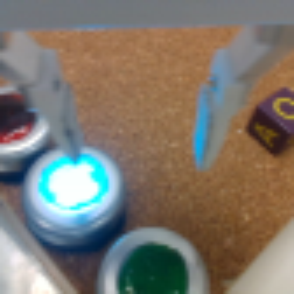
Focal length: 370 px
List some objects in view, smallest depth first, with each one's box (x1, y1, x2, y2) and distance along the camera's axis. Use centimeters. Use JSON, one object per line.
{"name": "green button", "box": [119, 245, 189, 294], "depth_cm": 21.9}
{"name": "glowing blue button", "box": [38, 154, 108, 210], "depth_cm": 24.0}
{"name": "purple letter cube", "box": [248, 88, 294, 154], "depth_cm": 28.9}

